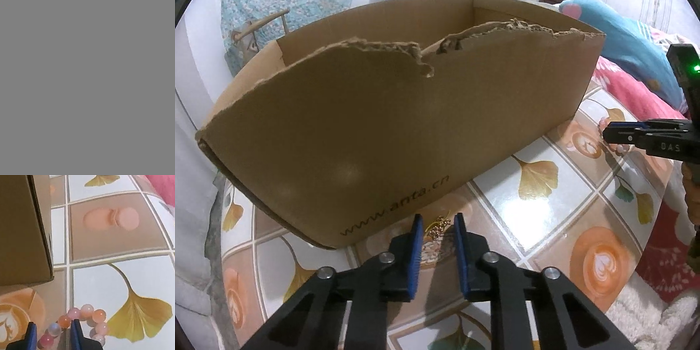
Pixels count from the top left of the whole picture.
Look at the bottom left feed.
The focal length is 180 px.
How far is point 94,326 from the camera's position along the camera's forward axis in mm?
135

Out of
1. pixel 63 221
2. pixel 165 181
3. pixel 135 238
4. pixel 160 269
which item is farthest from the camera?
pixel 165 181

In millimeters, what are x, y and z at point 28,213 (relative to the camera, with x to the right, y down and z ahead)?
(-35, -31, 106)

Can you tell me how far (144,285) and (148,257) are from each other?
30mm

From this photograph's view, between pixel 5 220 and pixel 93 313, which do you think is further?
pixel 93 313

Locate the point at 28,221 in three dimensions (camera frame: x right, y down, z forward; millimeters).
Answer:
(-36, -26, 111)

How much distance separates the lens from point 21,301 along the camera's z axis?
0.495 ft

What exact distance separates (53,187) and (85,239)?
0.445 ft

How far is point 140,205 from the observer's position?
0.21 metres

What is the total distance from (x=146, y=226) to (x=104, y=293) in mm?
91

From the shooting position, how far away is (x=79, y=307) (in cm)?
14.6

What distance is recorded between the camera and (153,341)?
122 mm

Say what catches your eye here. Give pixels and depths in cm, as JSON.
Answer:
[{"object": "table", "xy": [128, 228], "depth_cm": 19.3}]

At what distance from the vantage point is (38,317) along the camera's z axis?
141mm

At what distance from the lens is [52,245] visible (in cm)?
19.3

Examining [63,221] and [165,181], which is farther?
[165,181]

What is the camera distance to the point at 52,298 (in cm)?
15.2

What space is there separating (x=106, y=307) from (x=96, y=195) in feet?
0.52
